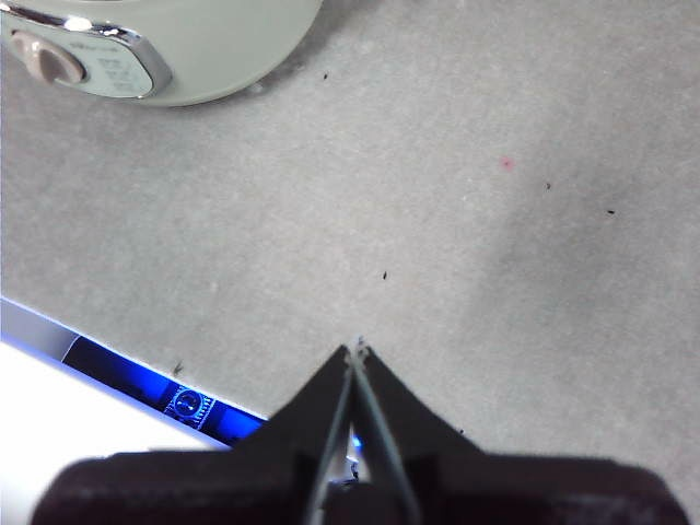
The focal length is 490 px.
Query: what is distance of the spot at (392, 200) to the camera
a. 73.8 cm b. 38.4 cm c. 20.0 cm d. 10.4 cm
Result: b
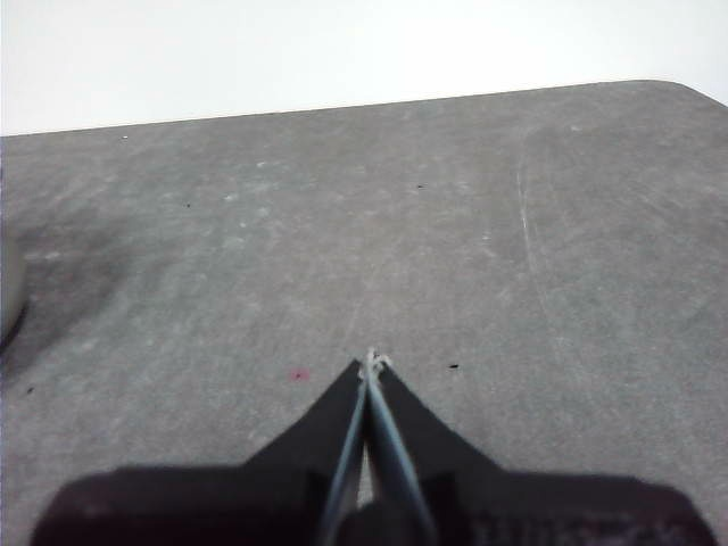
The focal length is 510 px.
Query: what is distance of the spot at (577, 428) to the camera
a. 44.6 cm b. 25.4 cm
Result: b
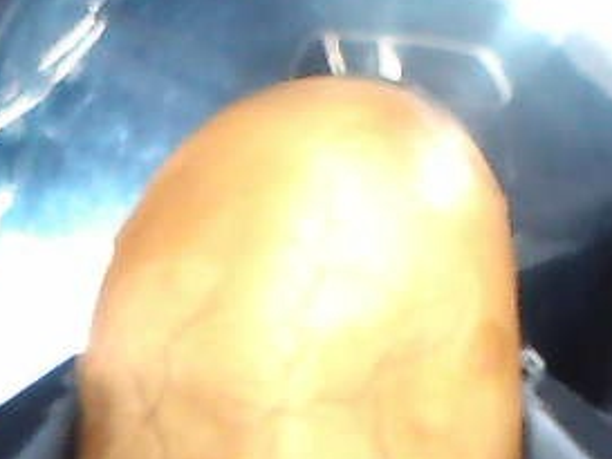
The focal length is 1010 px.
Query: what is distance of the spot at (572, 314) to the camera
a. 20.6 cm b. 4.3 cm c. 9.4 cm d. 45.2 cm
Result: a
